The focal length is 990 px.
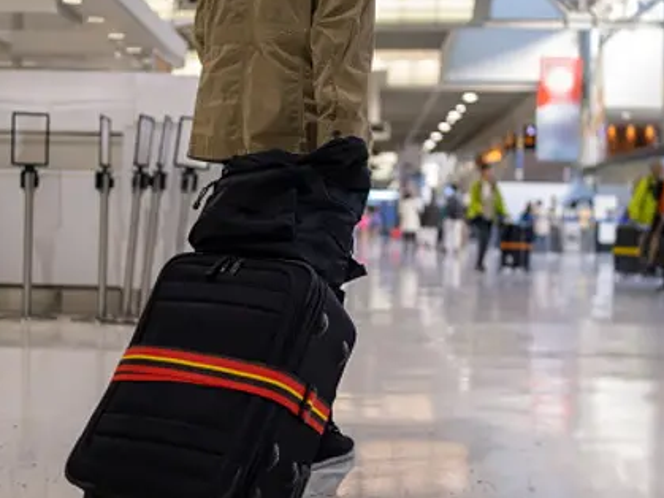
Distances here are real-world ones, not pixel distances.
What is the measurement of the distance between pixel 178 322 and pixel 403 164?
43.2 meters

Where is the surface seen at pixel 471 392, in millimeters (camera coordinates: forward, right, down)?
(4017, 570, 586)

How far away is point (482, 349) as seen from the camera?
546 cm

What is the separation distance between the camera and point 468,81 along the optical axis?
78.2 ft

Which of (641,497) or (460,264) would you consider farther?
(460,264)

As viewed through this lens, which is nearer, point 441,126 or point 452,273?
point 452,273

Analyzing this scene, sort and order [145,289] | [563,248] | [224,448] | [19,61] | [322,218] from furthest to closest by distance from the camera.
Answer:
[563,248] > [19,61] > [145,289] > [322,218] > [224,448]

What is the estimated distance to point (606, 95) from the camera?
21.8 m

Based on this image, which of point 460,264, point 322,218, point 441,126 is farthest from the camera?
point 441,126

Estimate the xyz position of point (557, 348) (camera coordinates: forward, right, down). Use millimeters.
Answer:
(5586, 1284, 566)

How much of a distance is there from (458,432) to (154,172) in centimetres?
377

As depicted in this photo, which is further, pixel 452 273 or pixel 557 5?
pixel 557 5

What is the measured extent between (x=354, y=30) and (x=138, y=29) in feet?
22.5

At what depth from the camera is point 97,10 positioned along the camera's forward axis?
26.5 ft

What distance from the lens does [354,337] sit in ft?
7.17

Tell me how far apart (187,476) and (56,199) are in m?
5.64

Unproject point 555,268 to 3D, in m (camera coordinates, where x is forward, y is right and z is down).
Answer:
(17.24, 3.94, 0.35)

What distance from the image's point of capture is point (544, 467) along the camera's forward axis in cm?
278

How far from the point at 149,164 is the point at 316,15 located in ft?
14.6

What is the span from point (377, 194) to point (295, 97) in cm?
4582

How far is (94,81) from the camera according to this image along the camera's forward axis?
7.73m

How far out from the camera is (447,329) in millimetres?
6514

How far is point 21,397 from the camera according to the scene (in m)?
3.79
